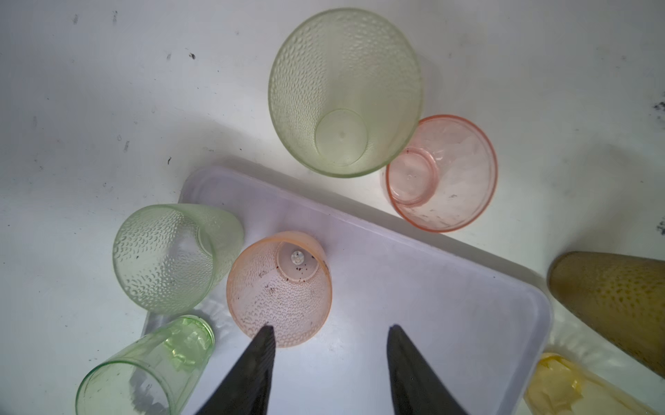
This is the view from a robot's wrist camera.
How far back from the lens is pixel 501,27?
[A] 0.128 metres
[B] 0.219 metres
[C] 0.374 metres
B
Which is closer: pixel 227,363, pixel 479,197?
[A] pixel 479,197
[B] pixel 227,363
A
please estimate depth for pixel 426,34
[A] 0.327 metres
[B] 0.221 metres
[C] 0.484 metres
B
I need to know: is pixel 315,265 over 0.17 metres from the camera?
[A] No
[B] Yes
B
the depth at pixel 320,399?
[A] 0.251 metres
[B] 0.412 metres
A
